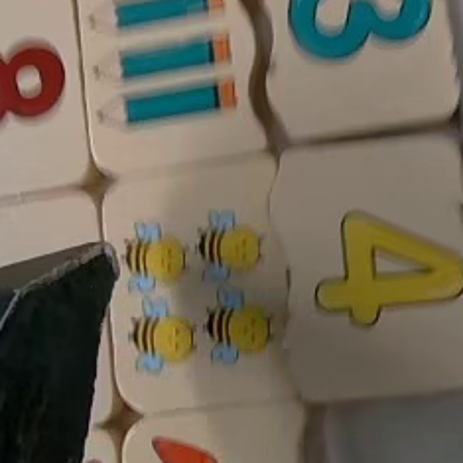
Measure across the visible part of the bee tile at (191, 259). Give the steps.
Actual span ≈ 3.5 cm
Opposite edges: (181, 173), (210, 405)
Span in pixels = sqrt((210 - 181)^2 + (405 - 173)^2) = 234 px
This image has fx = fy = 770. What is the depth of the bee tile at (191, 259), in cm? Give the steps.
Distance = focal length * actual span / span in pixels = 770 * 3.5 / 234 = 11.5 cm
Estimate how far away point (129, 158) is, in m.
0.12
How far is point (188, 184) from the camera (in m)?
0.12
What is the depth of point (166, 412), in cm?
11.2
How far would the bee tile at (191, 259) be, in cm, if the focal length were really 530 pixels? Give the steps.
Distance = focal length * actual span / span in pixels = 530 * 3.5 / 234 = 7.9 cm
